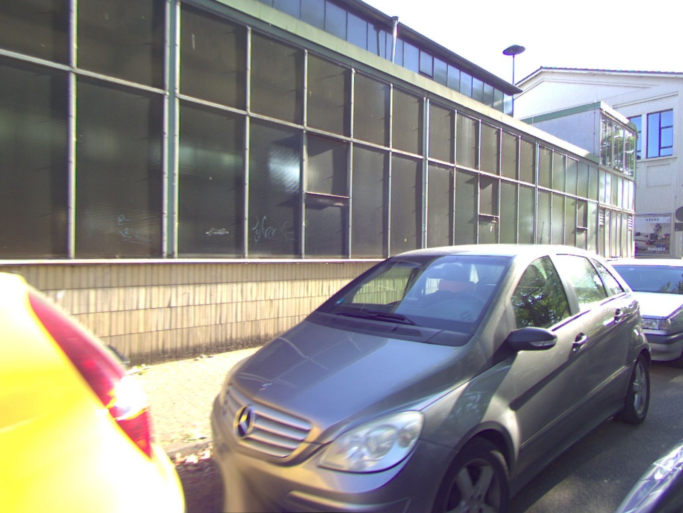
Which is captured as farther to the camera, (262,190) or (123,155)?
(262,190)

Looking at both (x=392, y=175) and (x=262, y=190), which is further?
(x=392, y=175)

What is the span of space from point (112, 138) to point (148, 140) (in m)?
0.39

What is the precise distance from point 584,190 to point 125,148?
14.0m

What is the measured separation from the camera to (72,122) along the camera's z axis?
4.31m

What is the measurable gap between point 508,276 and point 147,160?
13.6 feet

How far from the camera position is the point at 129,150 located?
15.5 feet

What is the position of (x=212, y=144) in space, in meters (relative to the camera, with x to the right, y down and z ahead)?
(-1.65, -1.37, 5.34)

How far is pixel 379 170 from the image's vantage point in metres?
7.47

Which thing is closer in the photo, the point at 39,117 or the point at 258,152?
the point at 39,117

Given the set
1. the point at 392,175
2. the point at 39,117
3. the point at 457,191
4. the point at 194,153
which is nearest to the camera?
the point at 39,117

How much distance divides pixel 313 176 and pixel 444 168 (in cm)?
348

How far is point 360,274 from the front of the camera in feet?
12.0

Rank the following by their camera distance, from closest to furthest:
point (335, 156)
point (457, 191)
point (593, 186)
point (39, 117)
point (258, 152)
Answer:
point (39, 117)
point (258, 152)
point (335, 156)
point (457, 191)
point (593, 186)

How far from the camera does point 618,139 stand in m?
19.2

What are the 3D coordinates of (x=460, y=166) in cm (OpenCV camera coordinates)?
(256, -186, 920)

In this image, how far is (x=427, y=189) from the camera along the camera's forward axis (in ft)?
27.6

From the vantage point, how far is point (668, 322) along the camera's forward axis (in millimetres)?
5488

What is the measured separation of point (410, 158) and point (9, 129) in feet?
20.1

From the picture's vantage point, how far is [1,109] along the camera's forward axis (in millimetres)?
3955

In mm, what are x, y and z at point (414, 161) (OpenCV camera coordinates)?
(1393, -1745, 8123)

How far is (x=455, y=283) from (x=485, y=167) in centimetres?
659

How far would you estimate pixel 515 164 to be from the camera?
10799 mm
